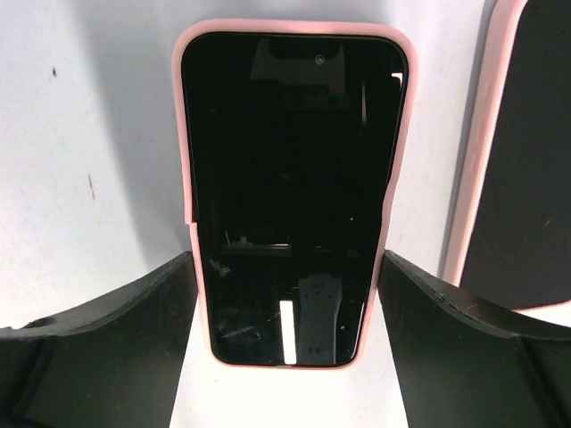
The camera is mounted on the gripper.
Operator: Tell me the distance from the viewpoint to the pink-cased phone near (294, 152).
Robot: The pink-cased phone near (294, 152) sits about 4.7 in away.
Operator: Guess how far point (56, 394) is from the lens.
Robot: Somewhere near 2.4 in.
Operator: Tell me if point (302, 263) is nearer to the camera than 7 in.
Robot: yep
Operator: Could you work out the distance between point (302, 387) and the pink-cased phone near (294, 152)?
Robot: Around 6.0 in.
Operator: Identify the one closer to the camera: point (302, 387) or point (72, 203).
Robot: Point (72, 203) is nearer.
